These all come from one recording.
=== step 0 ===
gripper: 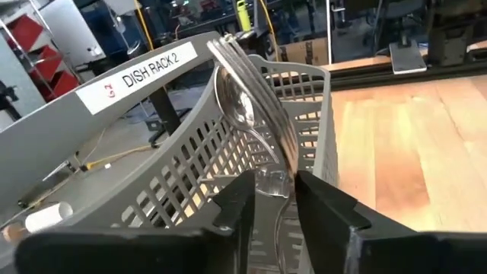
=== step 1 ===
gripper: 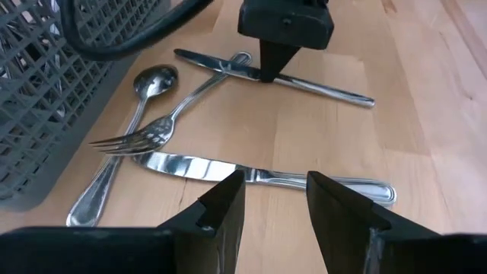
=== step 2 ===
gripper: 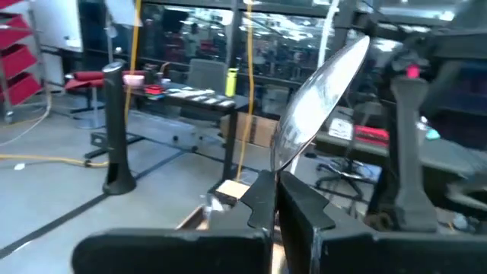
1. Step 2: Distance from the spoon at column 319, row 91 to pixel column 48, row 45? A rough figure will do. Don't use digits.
Four hundred forty-four centimetres
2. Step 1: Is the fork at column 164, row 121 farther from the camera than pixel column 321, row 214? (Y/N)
Y
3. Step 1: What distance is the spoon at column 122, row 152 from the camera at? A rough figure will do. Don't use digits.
Twenty-one centimetres
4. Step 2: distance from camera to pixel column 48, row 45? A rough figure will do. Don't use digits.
Three hundred thirty-five centimetres
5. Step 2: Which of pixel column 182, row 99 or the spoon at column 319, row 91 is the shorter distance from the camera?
The spoon at column 319, row 91
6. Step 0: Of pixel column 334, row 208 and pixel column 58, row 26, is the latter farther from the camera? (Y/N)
Y
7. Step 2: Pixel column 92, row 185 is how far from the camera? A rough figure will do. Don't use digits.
Two hundred three centimetres
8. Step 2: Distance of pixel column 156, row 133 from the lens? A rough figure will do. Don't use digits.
Three hundred twenty-one centimetres
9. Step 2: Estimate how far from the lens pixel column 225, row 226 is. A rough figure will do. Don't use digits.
Six centimetres
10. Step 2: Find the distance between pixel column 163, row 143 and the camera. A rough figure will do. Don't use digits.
Two hundred ninety-one centimetres
